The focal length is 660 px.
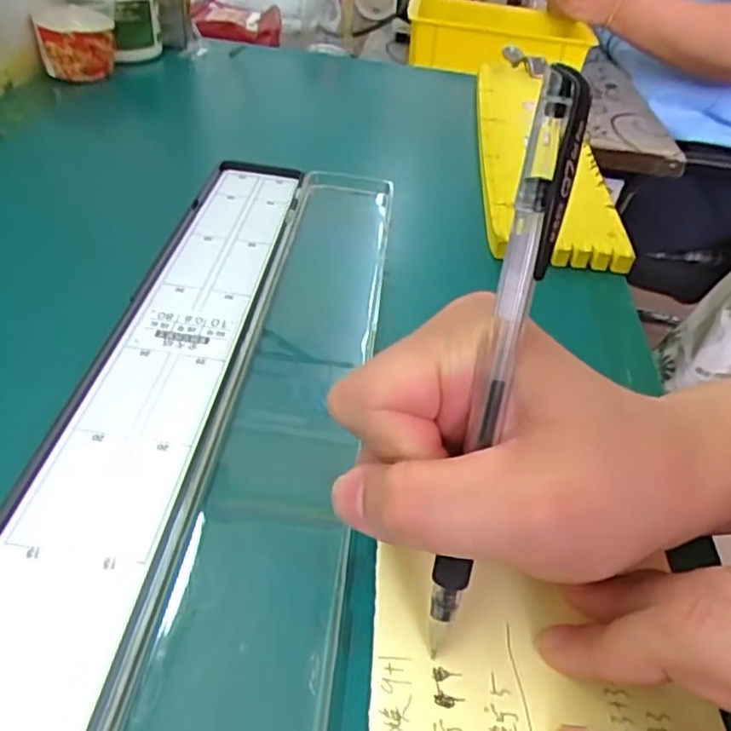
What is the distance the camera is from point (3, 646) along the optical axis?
0.184 meters

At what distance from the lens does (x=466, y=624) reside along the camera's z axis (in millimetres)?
206

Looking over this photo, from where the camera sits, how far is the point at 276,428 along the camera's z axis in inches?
41.45

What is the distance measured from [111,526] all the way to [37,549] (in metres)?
0.022

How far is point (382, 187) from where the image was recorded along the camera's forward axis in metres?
0.423

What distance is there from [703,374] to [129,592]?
111.5cm

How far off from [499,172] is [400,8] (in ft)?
1.996

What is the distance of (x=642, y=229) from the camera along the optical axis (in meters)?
1.062

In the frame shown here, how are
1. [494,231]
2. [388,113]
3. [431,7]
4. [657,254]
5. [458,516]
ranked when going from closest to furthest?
1. [458,516]
2. [494,231]
3. [388,113]
4. [431,7]
5. [657,254]

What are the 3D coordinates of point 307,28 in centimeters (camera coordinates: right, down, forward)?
(-8.1, -47.5, 93.4)

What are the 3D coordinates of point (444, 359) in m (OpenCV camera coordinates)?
(0.021, -0.002, 0.177)

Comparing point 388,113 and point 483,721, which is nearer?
point 483,721

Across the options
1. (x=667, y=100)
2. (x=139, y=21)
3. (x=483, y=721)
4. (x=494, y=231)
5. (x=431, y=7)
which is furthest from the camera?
(x=667, y=100)

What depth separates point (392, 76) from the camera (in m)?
0.643

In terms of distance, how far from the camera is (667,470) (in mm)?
182

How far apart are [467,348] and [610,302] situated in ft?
0.757

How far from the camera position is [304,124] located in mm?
730

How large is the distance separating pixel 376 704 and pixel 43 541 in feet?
0.374

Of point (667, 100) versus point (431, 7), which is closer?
point (431, 7)

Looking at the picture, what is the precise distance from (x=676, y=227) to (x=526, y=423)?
39.85 inches

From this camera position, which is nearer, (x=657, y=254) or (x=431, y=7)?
(x=431, y=7)

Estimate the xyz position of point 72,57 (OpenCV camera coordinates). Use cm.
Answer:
(-22.3, -23.4, 50.4)

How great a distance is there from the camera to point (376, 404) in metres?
0.176
